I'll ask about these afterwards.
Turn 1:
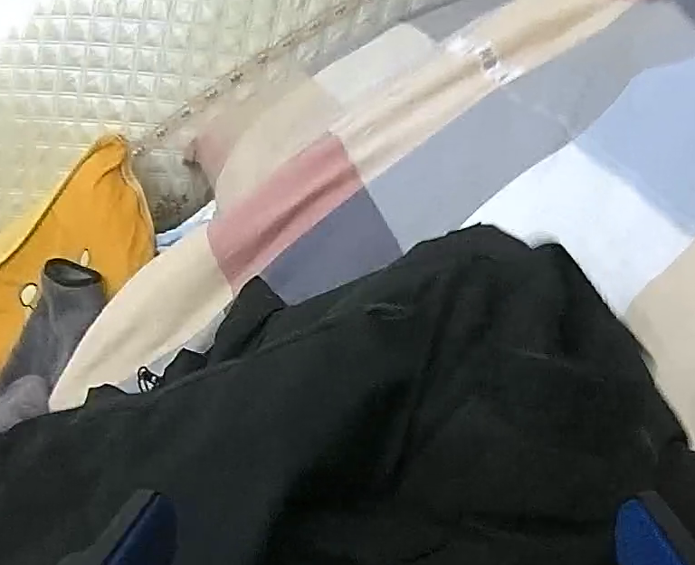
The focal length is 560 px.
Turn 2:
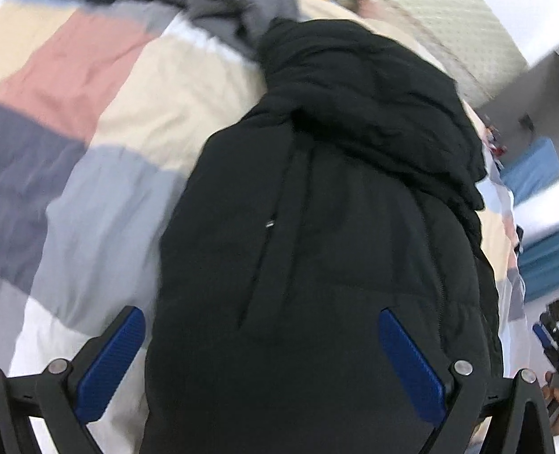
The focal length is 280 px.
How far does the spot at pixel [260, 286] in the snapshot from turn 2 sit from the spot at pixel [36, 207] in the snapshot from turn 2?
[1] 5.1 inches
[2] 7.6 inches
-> [2] 7.6 inches
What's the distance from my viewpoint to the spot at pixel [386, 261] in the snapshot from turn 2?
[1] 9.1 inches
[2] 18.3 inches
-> [1] 9.1 inches
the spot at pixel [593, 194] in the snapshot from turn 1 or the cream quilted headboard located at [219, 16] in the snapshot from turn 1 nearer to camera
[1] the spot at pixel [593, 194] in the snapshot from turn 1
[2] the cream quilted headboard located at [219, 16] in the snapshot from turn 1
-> [1] the spot at pixel [593, 194] in the snapshot from turn 1
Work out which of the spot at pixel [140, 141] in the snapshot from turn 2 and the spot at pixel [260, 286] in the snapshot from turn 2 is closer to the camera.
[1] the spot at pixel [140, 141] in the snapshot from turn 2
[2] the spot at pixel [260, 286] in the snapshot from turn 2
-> [2] the spot at pixel [260, 286] in the snapshot from turn 2
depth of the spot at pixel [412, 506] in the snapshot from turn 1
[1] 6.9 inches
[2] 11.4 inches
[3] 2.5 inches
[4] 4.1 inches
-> [1] 6.9 inches
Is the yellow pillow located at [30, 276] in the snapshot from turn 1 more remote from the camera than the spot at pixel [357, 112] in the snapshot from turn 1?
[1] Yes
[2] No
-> [1] Yes
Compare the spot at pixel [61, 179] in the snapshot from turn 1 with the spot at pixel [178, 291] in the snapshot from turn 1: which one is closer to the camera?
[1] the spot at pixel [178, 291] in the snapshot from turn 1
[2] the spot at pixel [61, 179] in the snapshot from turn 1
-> [1] the spot at pixel [178, 291] in the snapshot from turn 1
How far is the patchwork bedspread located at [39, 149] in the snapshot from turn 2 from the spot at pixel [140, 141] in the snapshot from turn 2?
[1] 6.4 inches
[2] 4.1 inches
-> [2] 4.1 inches
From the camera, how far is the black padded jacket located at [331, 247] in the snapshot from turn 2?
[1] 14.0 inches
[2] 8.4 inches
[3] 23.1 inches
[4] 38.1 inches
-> [2] 8.4 inches
